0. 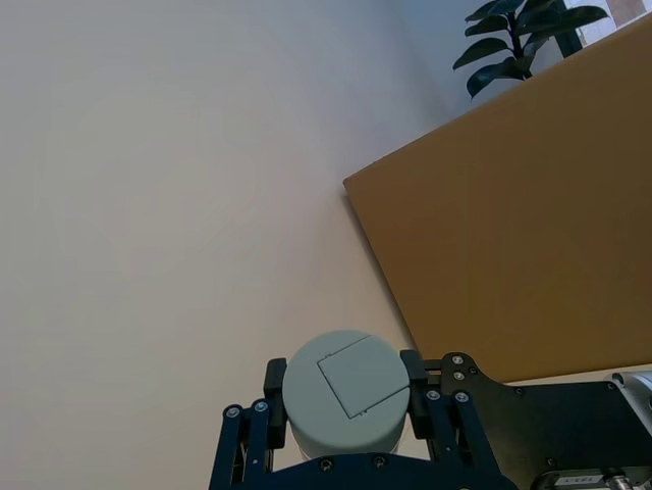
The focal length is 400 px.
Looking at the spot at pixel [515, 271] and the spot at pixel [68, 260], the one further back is the spot at pixel [515, 271].
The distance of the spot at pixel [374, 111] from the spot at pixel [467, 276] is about 58 centimeters.
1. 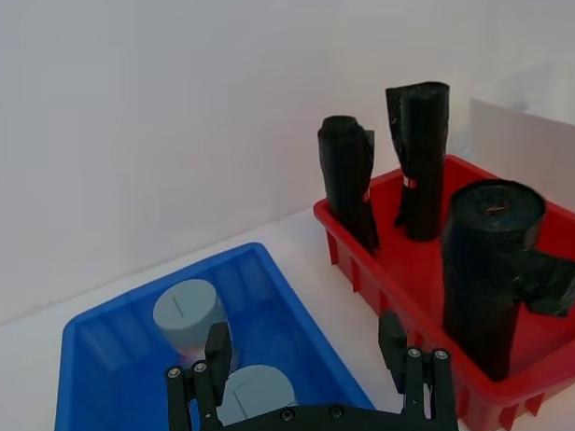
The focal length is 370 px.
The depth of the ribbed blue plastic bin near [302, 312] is 27 centimeters.
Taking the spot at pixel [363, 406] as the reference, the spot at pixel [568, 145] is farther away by 13 centimeters.
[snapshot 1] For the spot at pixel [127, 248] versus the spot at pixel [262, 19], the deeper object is the spot at pixel [127, 248].
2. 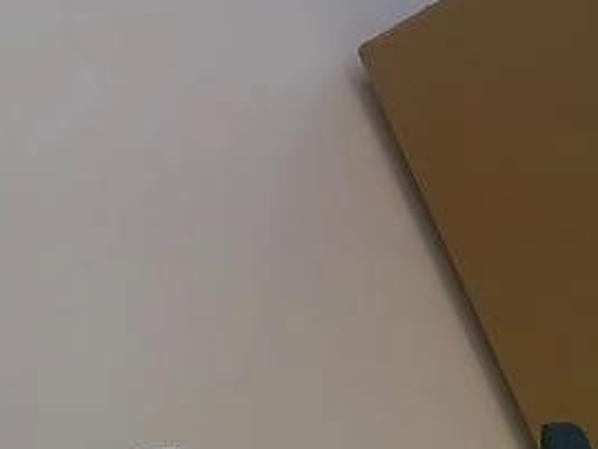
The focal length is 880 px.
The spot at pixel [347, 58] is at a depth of 86 centimeters.
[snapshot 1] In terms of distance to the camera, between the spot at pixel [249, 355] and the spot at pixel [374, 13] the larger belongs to the spot at pixel [374, 13].
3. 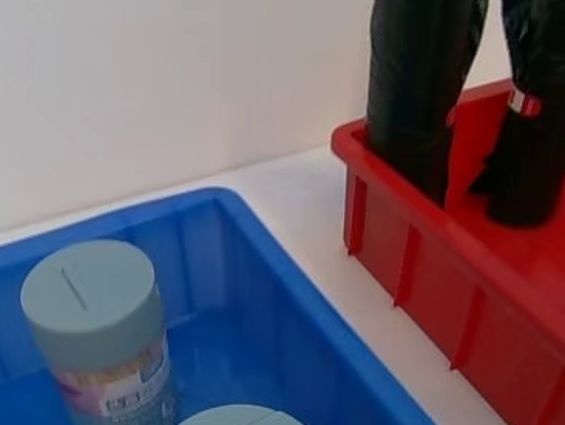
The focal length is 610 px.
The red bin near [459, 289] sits 27 centimeters from the camera.
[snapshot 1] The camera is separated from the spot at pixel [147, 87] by 36 centimeters.
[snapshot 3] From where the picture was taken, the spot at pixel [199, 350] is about 29 centimeters away.
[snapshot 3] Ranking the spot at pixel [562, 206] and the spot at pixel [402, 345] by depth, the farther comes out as the spot at pixel [562, 206].
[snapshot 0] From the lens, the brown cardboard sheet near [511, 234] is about 73 centimeters away.
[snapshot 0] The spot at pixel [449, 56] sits 198 centimeters from the camera.
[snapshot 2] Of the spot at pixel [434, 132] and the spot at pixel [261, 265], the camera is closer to the spot at pixel [261, 265].
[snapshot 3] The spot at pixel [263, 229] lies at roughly 26 centimeters from the camera.
